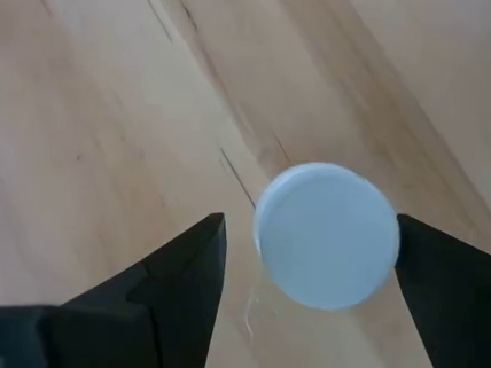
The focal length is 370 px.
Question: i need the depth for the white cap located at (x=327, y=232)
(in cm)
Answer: The white cap located at (x=327, y=232) has a depth from the camera of 9.7 cm.

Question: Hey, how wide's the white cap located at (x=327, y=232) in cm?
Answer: The real-world width of the white cap located at (x=327, y=232) is close to 3.9 cm.

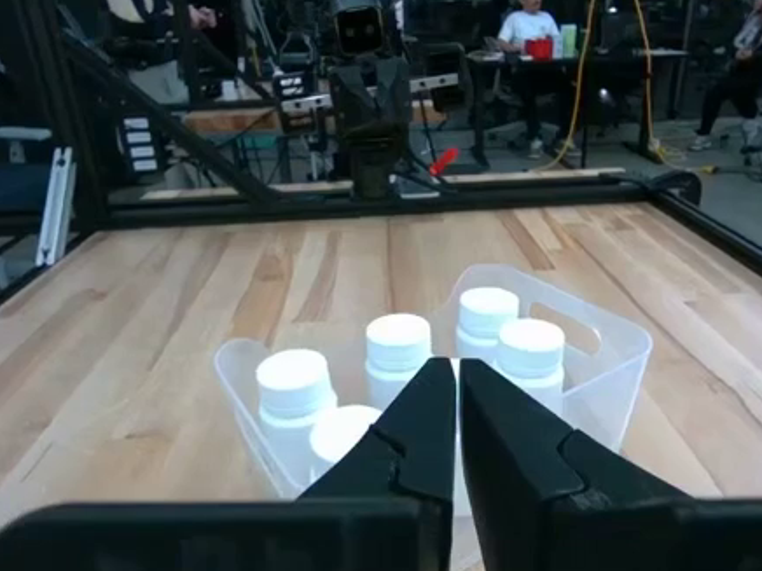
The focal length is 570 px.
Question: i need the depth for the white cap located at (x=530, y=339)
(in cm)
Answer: The white cap located at (x=530, y=339) has a depth from the camera of 30.0 cm.

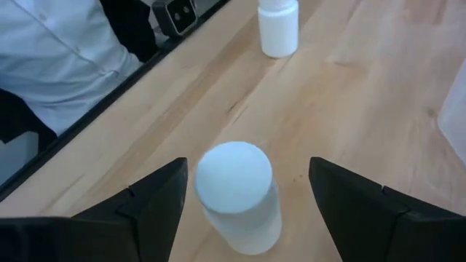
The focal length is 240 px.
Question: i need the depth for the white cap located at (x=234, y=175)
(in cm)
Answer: The white cap located at (x=234, y=175) has a depth from the camera of 10.4 cm.

